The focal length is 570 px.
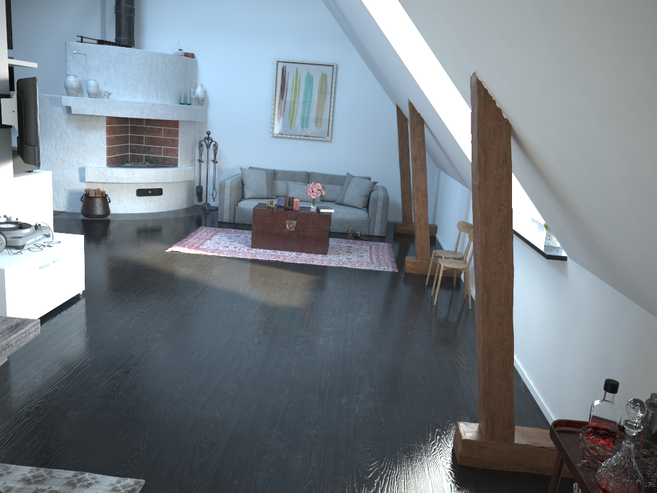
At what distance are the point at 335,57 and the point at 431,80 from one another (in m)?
4.72

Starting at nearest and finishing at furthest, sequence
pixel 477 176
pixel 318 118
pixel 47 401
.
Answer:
pixel 477 176 < pixel 47 401 < pixel 318 118

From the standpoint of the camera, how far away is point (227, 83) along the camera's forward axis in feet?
29.6

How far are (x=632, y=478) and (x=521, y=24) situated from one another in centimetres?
123

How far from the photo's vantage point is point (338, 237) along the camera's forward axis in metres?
7.85

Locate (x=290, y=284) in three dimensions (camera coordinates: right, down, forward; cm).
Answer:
(-36, 37, 553)

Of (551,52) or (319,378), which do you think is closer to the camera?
(551,52)

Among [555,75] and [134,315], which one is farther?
[134,315]

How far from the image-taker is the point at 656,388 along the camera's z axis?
2.24 metres

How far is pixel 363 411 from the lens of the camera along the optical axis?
326 cm

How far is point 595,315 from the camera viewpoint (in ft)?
9.34

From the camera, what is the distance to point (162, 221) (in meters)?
7.96

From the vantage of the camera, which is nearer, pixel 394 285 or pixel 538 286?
pixel 538 286

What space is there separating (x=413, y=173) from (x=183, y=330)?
10.0ft

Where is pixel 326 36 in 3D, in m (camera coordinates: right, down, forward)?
(-0.02, -3.24, 8.77)

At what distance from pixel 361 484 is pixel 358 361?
4.44 ft

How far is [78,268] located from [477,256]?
3398 mm

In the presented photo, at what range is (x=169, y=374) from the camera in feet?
11.5

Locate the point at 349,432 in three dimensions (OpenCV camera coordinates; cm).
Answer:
(11, 99, 303)

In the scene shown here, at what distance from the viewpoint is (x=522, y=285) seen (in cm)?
407

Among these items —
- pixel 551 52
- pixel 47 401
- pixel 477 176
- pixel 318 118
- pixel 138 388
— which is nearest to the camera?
pixel 551 52

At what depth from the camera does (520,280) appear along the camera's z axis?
413 centimetres

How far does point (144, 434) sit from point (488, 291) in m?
1.84
